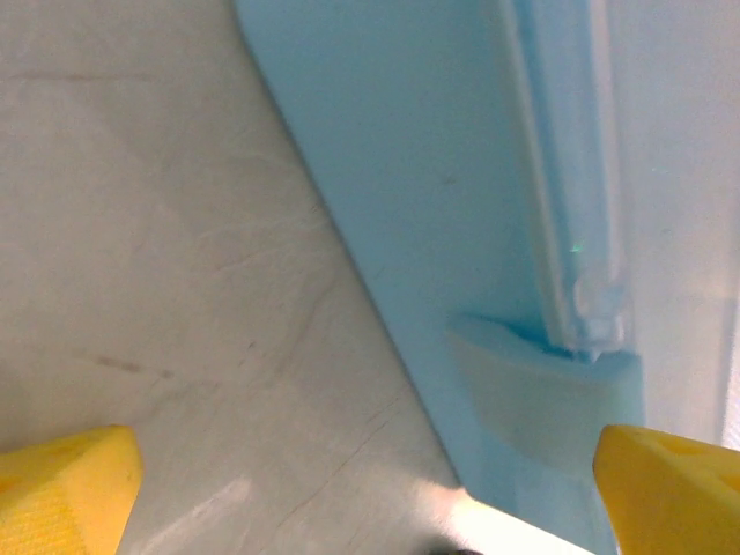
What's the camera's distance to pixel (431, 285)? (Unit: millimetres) 128 millimetres.
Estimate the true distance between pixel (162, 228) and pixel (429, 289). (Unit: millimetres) Somewhere around 71 millimetres.
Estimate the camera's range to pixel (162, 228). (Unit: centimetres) I'd say 10.1 centimetres.
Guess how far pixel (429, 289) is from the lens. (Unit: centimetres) Close to 13.0 centimetres.
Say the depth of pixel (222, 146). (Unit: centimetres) Somewhere near 11.1 centimetres.
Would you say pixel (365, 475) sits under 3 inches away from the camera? nope
